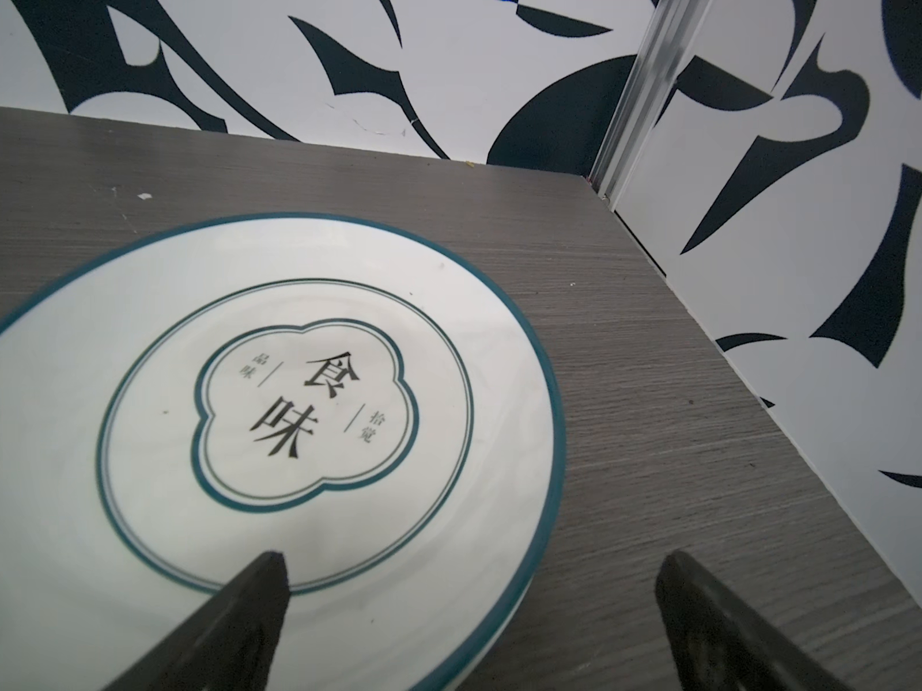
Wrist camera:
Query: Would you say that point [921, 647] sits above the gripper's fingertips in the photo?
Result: no
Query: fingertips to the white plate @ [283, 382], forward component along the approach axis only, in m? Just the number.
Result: 0.075
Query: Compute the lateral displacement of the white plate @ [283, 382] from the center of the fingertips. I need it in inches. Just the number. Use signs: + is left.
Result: 3.2
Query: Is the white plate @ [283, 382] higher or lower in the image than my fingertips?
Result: higher
